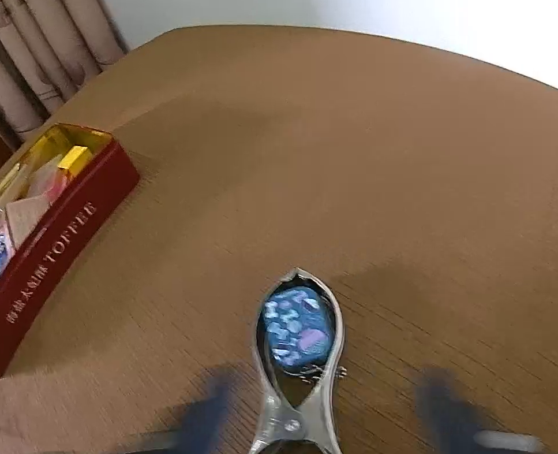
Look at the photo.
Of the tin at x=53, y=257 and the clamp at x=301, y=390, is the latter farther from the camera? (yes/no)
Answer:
no
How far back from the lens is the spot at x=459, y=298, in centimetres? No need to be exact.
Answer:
approx. 19 centimetres
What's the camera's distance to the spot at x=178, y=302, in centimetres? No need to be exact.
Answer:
approx. 24 centimetres
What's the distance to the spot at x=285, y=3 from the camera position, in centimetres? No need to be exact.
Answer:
approx. 43 centimetres
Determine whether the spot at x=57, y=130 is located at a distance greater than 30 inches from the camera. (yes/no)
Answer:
no
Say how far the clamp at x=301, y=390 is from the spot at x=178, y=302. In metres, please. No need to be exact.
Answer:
approx. 0.11 metres
